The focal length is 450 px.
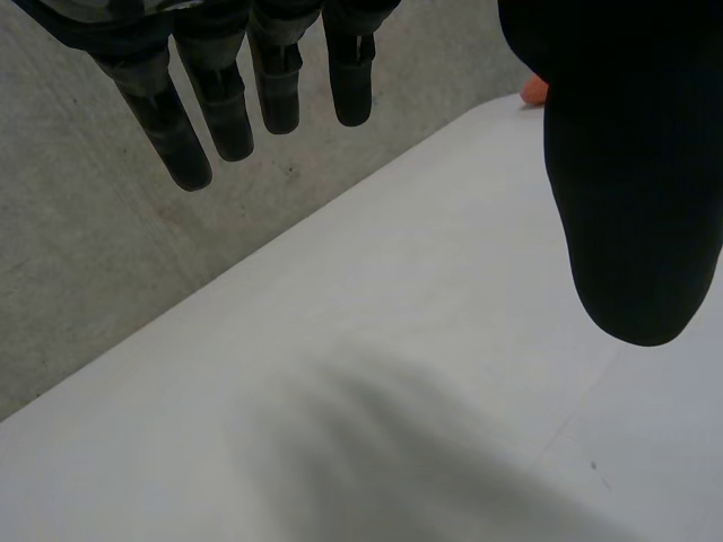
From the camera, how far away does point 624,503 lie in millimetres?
152

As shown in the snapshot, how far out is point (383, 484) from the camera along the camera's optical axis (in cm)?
20.2

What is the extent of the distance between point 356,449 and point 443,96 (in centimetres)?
76.6

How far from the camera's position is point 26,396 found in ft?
1.745

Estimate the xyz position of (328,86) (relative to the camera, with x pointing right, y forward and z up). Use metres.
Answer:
(-0.055, 0.703, 0.300)

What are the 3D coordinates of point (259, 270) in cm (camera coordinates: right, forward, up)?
(-13.4, 57.3, 0.6)

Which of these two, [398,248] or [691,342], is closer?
[691,342]

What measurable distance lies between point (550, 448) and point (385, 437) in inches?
3.16

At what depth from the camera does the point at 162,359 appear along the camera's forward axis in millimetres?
453

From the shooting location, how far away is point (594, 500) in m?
0.156

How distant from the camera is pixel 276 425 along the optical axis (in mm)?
274

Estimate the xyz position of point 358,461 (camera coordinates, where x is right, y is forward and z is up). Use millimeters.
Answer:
(-2, 221, -93)

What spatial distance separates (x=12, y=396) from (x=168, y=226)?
27.3cm

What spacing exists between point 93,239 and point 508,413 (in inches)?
21.44

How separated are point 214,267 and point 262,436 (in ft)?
1.365

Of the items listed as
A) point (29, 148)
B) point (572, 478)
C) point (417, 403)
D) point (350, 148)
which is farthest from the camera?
point (350, 148)

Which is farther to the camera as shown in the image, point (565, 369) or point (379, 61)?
point (379, 61)

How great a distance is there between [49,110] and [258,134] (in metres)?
0.254

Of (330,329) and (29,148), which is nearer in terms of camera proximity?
(330,329)

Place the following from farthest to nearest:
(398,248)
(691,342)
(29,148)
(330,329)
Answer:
(29,148) > (398,248) > (330,329) > (691,342)

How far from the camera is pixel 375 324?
32.4 cm

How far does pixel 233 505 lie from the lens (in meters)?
0.231

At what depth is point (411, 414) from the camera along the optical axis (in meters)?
0.232
